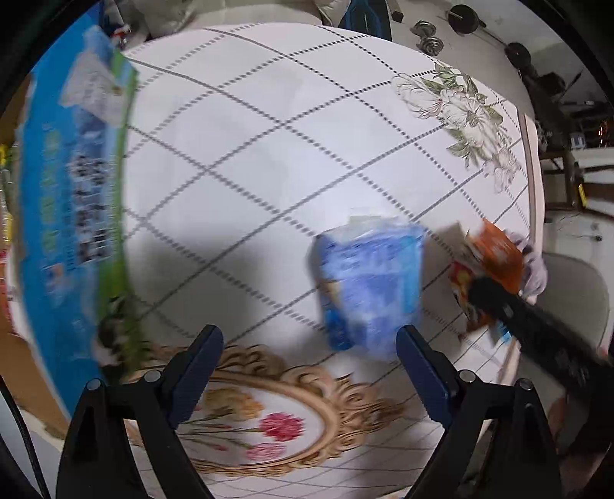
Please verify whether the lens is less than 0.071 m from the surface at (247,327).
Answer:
no
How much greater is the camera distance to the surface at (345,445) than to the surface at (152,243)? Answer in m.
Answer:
around 0.060 m
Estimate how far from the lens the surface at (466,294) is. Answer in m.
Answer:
around 0.135 m
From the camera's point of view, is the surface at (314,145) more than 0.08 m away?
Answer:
yes
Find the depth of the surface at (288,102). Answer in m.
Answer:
around 0.136 m
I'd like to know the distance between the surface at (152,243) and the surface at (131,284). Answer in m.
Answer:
around 0.038 m
